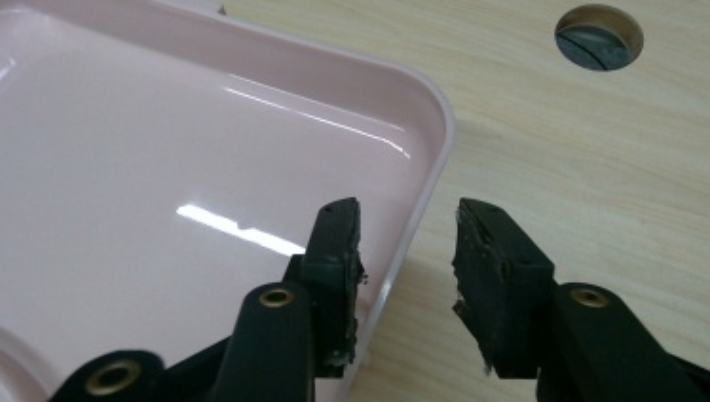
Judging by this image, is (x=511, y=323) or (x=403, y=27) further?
(x=403, y=27)

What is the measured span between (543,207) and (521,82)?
0.251 feet

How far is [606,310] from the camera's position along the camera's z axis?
6.6cm

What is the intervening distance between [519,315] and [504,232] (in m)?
0.018

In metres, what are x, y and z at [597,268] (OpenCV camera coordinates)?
(0.118, 0.033, 0.194)

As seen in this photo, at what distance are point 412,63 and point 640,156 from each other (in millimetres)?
135

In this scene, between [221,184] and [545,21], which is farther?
[545,21]

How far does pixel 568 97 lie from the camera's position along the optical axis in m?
0.227

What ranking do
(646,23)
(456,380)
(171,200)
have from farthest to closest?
1. (646,23)
2. (171,200)
3. (456,380)

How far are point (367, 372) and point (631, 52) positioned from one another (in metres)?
0.238

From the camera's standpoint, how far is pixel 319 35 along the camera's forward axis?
0.267 meters

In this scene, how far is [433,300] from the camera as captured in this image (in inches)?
7.89

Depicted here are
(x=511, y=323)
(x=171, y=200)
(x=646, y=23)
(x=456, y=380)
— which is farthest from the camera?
(x=646, y=23)

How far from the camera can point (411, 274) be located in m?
0.206

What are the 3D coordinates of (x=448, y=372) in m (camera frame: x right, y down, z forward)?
(0.044, 0.080, 0.188)

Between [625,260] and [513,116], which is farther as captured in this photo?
[513,116]

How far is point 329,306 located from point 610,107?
21.8cm

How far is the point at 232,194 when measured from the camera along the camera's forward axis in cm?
20.8

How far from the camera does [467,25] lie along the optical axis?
25.3 centimetres

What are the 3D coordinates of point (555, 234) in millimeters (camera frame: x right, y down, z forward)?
(101, 17, 203)

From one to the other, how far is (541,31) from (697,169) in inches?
4.51

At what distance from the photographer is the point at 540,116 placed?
22.6 centimetres

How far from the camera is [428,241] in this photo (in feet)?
0.691
